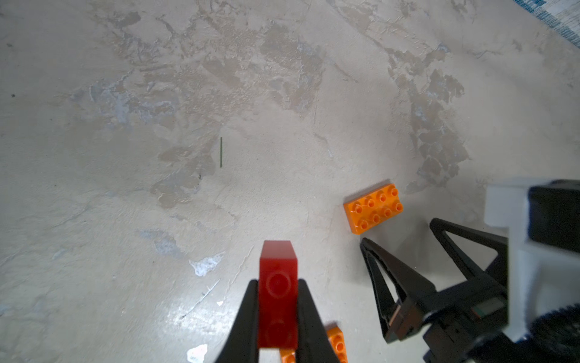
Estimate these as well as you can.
1. The surface at (254, 208) is less than 10 cm from camera, true? Yes or no?
No
2. Estimate, in the real 3D scene, the distance from the surface at (314, 218) to the surface at (284, 181).
4.8 cm
3. Report the depth value at the surface at (172, 131).
18.5 cm
4. camera to the surface at (98, 214) distance pls
16.5 cm
5. Depth of the surface at (314, 218) from the viewer?
21.0 cm
6. Depth of the surface at (284, 181) from the viewer?
20.7 cm
7. What's the distance to the surface at (192, 306) from the camera position?
17.6 cm
